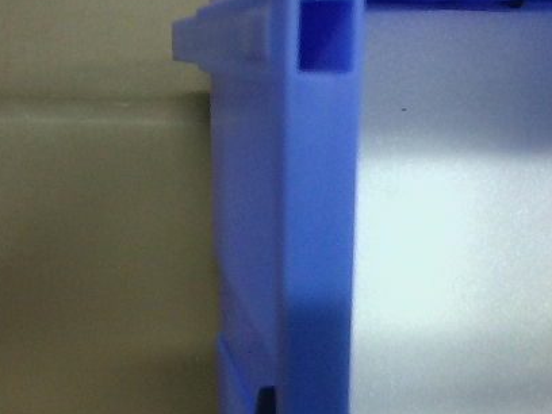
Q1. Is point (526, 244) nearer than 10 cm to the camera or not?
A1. No.

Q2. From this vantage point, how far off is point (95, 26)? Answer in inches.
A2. 10.3 in.

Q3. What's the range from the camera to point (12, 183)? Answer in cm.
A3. 26.7 cm.

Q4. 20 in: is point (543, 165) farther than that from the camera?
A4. No.

